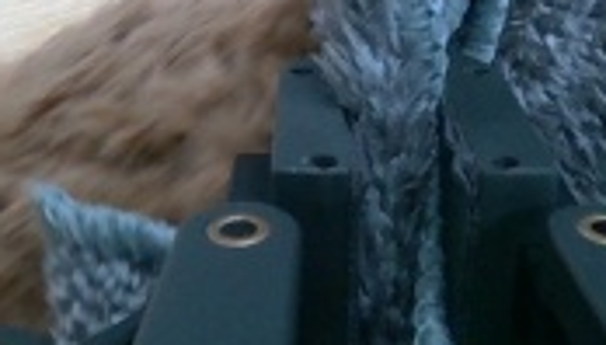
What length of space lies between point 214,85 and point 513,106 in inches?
2.48

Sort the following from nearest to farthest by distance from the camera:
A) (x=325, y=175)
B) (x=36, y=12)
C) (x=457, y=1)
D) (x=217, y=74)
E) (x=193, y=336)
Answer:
(x=193, y=336)
(x=325, y=175)
(x=457, y=1)
(x=217, y=74)
(x=36, y=12)

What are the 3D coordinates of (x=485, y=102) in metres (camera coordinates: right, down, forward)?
(0.024, -0.009, 0.099)

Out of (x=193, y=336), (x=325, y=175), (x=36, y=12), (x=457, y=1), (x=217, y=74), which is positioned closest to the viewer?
(x=193, y=336)

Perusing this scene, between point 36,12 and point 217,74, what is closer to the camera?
point 217,74

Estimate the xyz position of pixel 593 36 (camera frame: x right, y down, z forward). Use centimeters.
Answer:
(4.9, -2.3, 12.5)

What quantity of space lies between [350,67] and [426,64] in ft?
0.034

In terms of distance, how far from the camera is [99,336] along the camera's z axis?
7.7cm

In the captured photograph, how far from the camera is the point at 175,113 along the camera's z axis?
0.141m

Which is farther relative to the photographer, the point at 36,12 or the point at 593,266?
the point at 36,12

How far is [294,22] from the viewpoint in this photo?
0.140 metres

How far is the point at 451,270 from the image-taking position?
92 millimetres

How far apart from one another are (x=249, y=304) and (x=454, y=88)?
0.049m

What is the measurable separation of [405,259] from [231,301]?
34mm

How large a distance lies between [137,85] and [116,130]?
1.0 cm

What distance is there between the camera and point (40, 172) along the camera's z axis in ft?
0.478

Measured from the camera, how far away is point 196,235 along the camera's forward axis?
7.8 centimetres

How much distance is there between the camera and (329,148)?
0.090 metres

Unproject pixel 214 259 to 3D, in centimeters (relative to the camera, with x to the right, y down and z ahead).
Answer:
(-0.8, 0.8, 7.4)

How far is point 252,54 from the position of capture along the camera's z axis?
5.62 inches

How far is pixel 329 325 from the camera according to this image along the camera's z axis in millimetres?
90
